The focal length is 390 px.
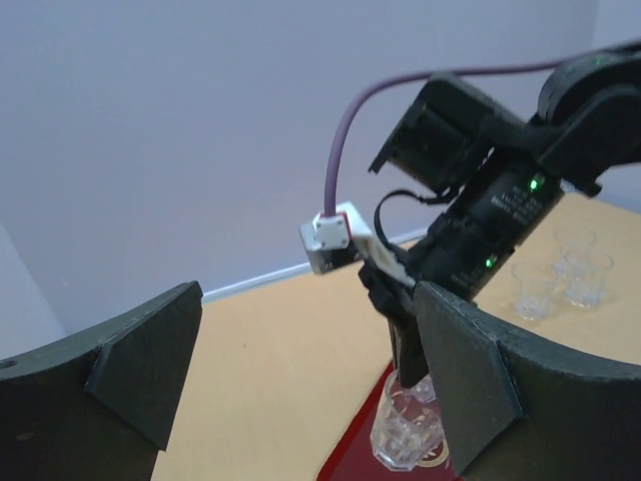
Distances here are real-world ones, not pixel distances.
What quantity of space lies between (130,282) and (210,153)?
0.28 metres

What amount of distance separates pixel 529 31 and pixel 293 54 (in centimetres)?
48.1

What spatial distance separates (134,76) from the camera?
1.924ft

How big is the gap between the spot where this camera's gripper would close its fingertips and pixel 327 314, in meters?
0.52

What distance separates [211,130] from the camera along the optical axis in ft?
2.15

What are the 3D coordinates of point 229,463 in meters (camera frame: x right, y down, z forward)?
(-0.108, 0.251, 0.450)

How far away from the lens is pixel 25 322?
60.5 centimetres

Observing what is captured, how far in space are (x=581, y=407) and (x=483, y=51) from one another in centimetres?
84.6

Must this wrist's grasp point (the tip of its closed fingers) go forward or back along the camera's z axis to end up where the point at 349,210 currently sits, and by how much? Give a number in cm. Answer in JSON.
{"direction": "forward", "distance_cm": 11.5}

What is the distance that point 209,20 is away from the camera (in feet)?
1.92

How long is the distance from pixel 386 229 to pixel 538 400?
2.628 feet

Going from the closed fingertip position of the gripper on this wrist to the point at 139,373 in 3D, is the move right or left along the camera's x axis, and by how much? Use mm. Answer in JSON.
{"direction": "left", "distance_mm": 42}

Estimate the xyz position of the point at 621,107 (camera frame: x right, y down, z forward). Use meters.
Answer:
(0.159, -0.074, 0.207)

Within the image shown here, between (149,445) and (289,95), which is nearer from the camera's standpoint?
(149,445)

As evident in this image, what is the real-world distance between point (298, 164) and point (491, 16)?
0.45 metres

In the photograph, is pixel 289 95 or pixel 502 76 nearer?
pixel 289 95

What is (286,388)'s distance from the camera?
536mm

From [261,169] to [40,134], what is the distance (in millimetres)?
340

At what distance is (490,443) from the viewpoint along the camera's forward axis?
3.41 inches

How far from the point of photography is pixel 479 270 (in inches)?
10.59

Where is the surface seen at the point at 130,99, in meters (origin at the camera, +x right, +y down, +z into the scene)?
(-0.296, -0.226, 0.598)

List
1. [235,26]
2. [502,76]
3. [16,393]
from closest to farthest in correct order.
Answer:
1. [16,393]
2. [235,26]
3. [502,76]

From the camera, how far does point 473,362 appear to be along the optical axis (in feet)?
0.31

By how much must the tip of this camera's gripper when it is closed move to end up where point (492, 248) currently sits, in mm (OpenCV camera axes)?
(120, -15, 115)

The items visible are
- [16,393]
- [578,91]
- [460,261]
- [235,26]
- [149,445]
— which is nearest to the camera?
[16,393]

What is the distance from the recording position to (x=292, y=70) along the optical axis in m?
0.66

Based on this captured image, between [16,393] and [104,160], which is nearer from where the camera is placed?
[16,393]
